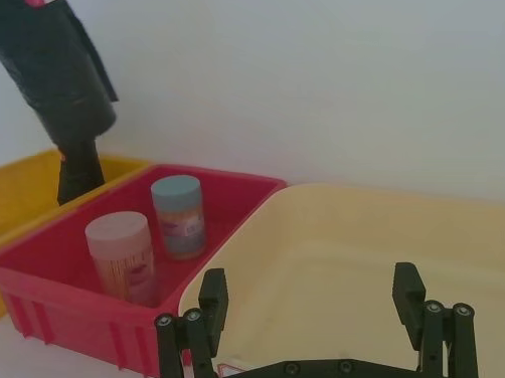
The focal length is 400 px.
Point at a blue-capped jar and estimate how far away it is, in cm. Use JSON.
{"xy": [177, 198], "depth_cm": 38.8}
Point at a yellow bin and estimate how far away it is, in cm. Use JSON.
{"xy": [14, 194], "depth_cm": 49.9}
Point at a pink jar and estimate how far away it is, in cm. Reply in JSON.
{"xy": [119, 238], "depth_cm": 31.5}
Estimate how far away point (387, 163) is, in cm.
41.9
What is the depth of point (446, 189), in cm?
41.0
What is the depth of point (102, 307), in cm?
26.4
